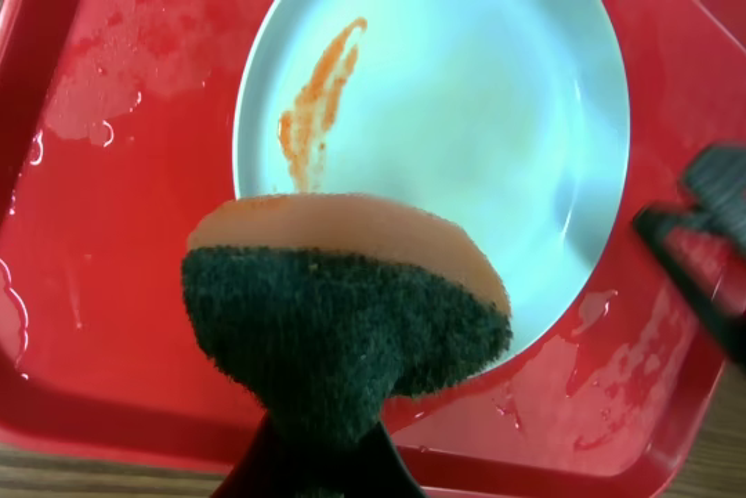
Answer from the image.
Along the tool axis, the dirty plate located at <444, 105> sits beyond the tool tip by 0.129 m.
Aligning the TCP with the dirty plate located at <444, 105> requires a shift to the right.
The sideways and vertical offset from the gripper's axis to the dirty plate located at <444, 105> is 0.052 m right and 0.043 m up.
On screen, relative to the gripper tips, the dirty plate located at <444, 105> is higher.
